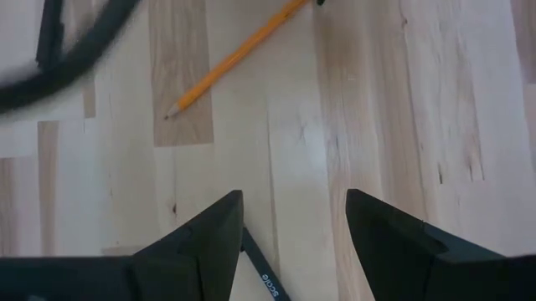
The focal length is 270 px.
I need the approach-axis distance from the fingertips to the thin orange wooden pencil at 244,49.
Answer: approximately 13 centimetres
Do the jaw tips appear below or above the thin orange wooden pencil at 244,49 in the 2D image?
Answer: below
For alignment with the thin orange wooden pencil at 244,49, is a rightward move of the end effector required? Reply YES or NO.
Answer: NO
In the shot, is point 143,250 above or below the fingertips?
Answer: below
